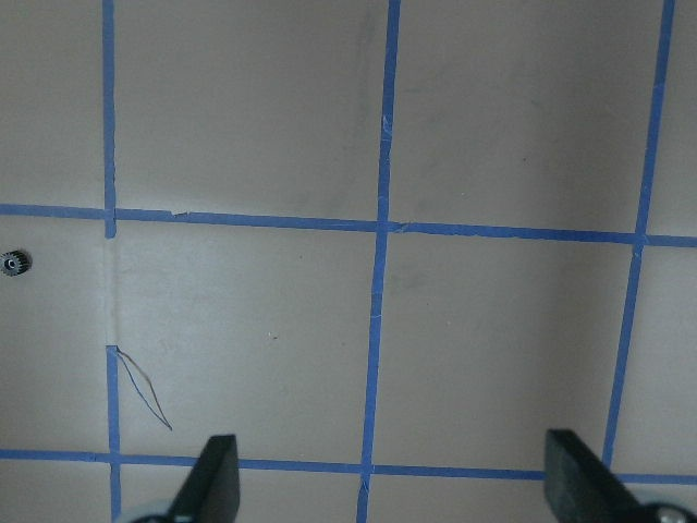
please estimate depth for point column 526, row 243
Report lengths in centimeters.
46.6 cm
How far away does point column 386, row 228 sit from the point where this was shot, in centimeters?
46.2 cm
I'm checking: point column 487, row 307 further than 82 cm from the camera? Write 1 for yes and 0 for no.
0
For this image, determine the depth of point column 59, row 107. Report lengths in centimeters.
44.0 cm
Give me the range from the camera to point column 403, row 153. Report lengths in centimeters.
45.1 cm
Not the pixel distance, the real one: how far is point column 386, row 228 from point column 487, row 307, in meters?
0.122 m
